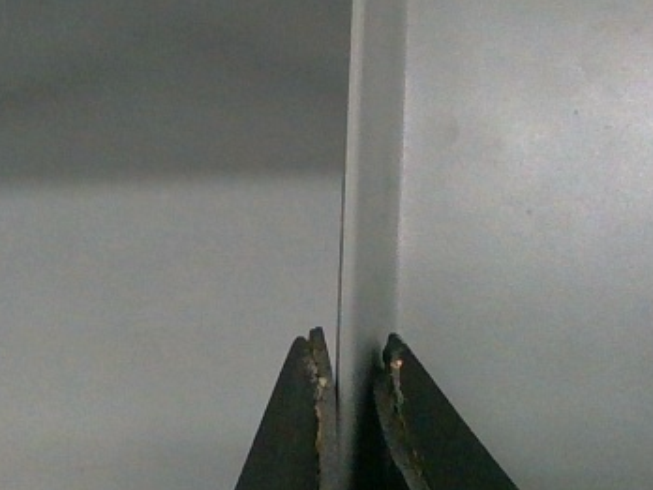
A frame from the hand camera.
- please estimate depth for the tray @ (629, 102)
Measure in cm. Answer in JSON.
- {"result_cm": 11.9}
- How far away from the viewer does the spot at pixel (620, 109) sit? Measure in cm. Answer in JSON.
- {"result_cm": 11.8}
- Work out how far the spot at pixel (310, 468) is from the camera's viewpoint. Measure in cm. Answer in JSON.
- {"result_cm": 7.3}
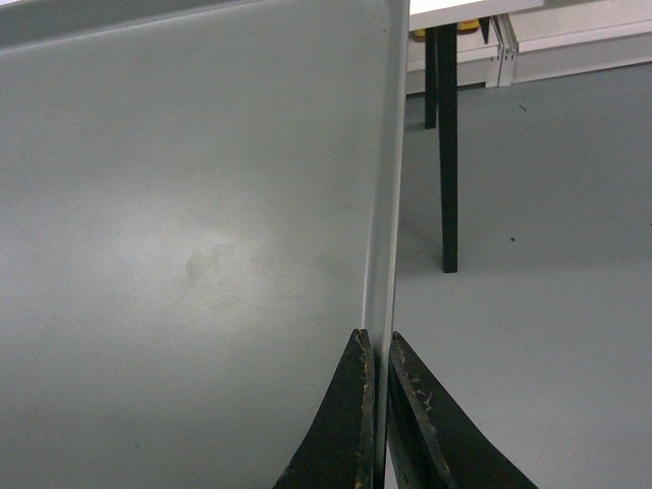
- please estimate depth for the tray @ (182, 235)
Measure in cm. Answer in JSON.
- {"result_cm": 13.0}
- How far away from the viewer does the spot at pixel (361, 411) sit? Measure in cm. Answer in JSON.
- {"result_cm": 7.2}
- Work out how far the spot at pixel (241, 318) is from the camera's viewpoint. Measure in cm. Answer in JSON.
- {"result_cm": 11.6}
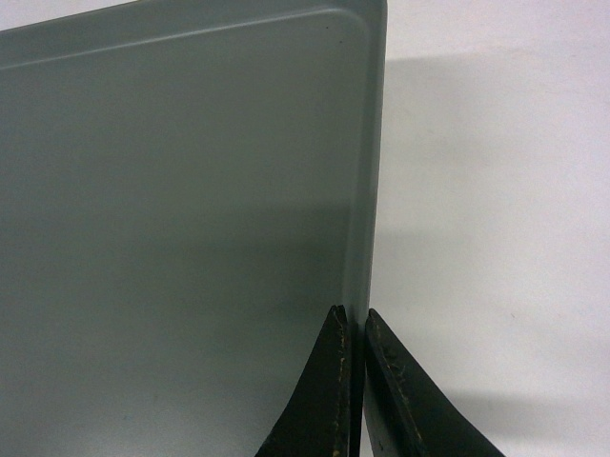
- please estimate depth for the tray @ (182, 190)
Measure in cm. Answer in JSON.
- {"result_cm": 14.4}
- How far away from the viewer does the spot at pixel (140, 436) sit? Measure in cm. Answer in JSON.
- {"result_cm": 10.9}
- Work out how far the spot at pixel (447, 242) is from the camera's viewpoint. Measure in cm. Answer in JSON.
- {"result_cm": 19.3}
